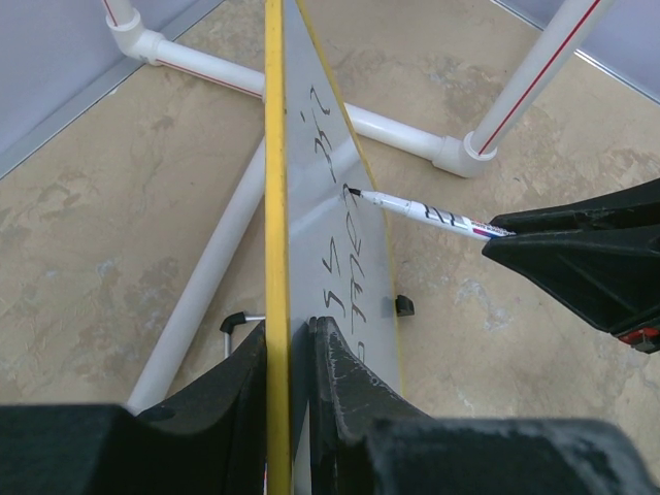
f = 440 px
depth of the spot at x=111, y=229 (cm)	41.3
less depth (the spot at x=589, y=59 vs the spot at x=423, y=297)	spot at x=423, y=297
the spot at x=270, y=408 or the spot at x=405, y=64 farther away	spot at x=405, y=64
